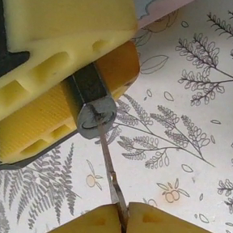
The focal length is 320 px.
Determine whether the surface at 158,191 or the small metal padlock at pixel 93,103 is closer to the camera.
small metal padlock at pixel 93,103
So which is further, the surface at 99,114 or the surface at 154,124?
surface at 154,124
How far back from the lens is the surface at 5,99 (centimeters)? Number only.
8.0
Between the surface at 98,94 and the surface at 184,72, which is nearer the lens?
surface at 98,94
